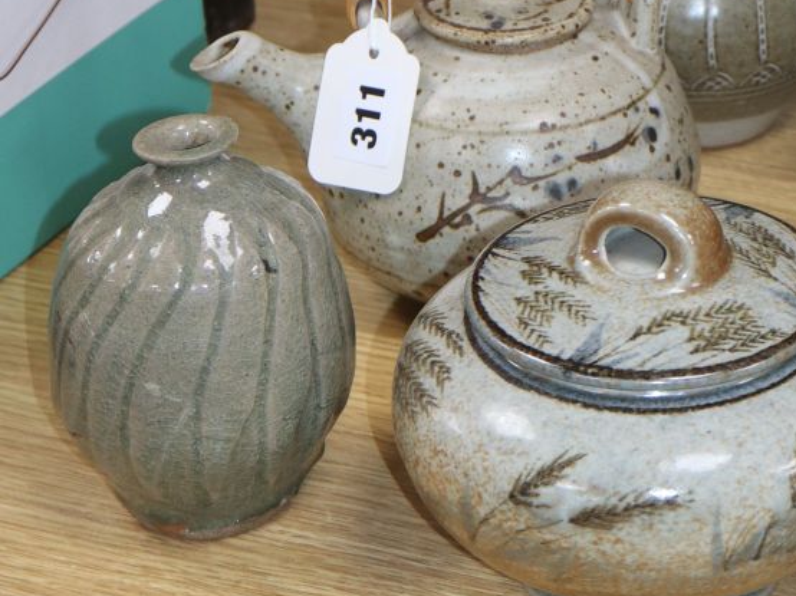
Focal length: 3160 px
Does the small green ribbed vase located at 199,332 surpass 17 cm in width? Write 1 for yes and 0 for no.
Answer:
0
I'd like the distance from the camera to the studio pottery teapot. Tell me briefly.
Answer:
Close to 114.0 cm.
How far back from the lens is the lidded pottery bowl located at 650,410? Tell me briefly.
Answer:
About 99.0 cm.
